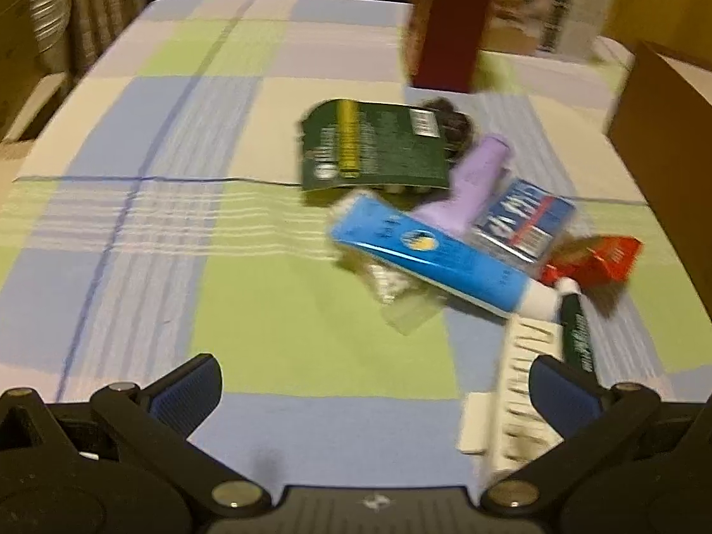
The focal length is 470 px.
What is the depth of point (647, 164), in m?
0.395
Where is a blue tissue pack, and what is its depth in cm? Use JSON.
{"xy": [523, 218], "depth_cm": 31.1}
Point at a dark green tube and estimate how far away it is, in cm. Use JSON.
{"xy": [576, 335], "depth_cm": 26.8}
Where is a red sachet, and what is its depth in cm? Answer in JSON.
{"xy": [602, 256], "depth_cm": 27.9}
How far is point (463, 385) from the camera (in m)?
0.252
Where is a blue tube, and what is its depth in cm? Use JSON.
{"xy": [437, 262], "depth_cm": 27.7}
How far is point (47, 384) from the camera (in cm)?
21.4
